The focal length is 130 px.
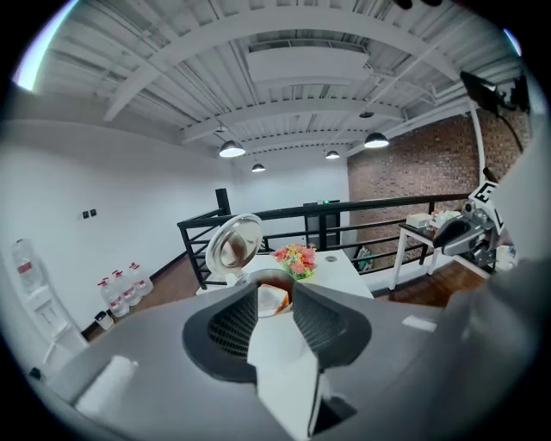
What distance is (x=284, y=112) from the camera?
2265mm

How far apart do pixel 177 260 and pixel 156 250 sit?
2.141ft

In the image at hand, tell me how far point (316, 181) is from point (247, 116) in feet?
14.228

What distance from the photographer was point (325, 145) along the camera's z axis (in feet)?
17.621

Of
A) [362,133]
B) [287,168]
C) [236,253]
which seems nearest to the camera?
[236,253]

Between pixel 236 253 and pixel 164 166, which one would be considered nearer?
pixel 236 253

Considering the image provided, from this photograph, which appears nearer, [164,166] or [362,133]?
[164,166]

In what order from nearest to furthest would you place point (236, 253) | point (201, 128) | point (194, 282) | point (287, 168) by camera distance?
1. point (236, 253)
2. point (194, 282)
3. point (201, 128)
4. point (287, 168)

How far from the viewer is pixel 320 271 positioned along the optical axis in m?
0.581

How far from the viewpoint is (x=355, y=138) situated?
12.959 feet

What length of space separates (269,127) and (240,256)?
435.0 centimetres

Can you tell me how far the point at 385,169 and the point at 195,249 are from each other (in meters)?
6.164

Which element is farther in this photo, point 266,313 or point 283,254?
point 283,254

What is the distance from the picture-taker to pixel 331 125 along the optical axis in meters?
3.539

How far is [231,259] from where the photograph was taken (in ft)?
0.753

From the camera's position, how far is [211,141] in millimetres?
3752

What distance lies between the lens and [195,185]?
3225mm

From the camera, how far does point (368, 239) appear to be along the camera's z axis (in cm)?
457.3

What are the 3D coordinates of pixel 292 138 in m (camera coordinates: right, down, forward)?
(0.598, -2.878, 4.168)

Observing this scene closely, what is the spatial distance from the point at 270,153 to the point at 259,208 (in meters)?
2.664

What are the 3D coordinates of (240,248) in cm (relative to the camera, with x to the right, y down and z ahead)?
(-6.6, 5.6, 23.7)

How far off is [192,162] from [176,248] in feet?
7.724

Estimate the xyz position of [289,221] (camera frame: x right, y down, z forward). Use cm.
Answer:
(68.3, 13.6, 618.6)
